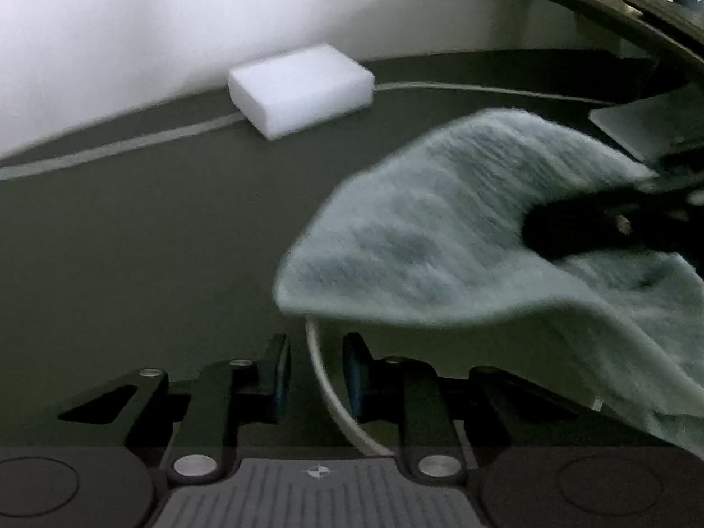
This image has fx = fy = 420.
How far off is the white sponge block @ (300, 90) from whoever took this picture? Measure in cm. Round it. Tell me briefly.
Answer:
Measured from the camera, the white sponge block @ (300, 90) is 31 cm away.
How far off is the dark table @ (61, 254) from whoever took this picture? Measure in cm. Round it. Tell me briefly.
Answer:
Measured from the camera, the dark table @ (61, 254) is 24 cm away.
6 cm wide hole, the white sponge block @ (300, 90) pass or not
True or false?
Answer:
False.
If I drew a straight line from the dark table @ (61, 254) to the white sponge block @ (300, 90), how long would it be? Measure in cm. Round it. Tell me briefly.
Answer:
The distance of the dark table @ (61, 254) from the white sponge block @ (300, 90) is about 21 cm.
